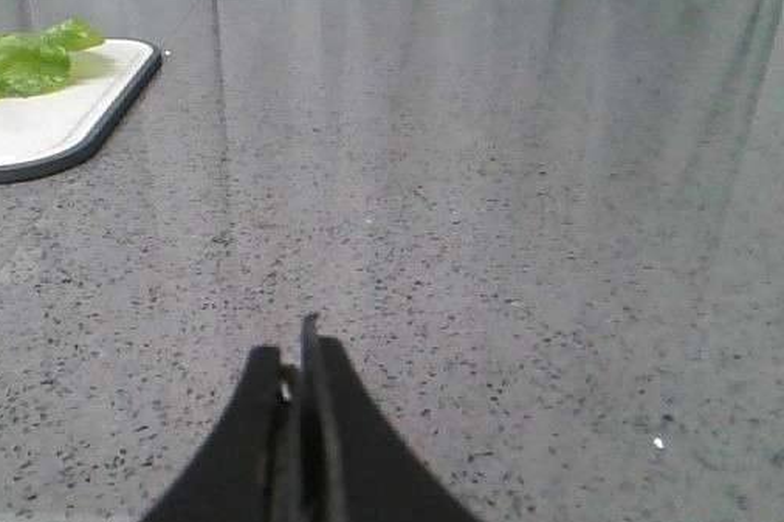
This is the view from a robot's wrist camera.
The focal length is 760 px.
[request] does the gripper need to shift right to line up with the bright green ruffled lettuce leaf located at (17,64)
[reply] No.
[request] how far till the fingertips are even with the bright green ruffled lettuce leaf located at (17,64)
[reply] About 38.1 cm.
